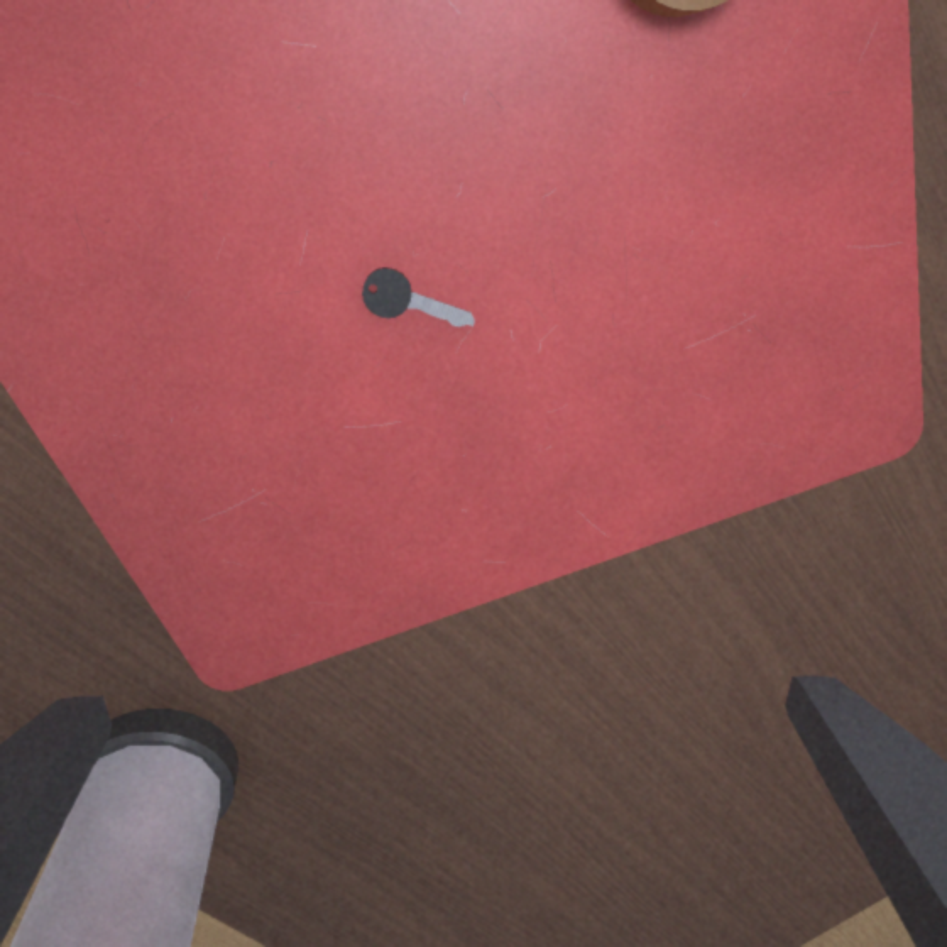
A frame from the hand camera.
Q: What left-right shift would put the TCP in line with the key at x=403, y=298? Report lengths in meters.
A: Left by 0.02 m.
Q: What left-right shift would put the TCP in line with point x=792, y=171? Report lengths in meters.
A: Right by 0.16 m.
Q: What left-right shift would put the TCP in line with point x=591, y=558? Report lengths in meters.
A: Right by 0.08 m.
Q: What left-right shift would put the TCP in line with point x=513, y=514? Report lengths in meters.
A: Right by 0.03 m.
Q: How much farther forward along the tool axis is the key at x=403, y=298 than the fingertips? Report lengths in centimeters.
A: 25 cm.
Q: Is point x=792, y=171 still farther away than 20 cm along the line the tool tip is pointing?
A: Yes.
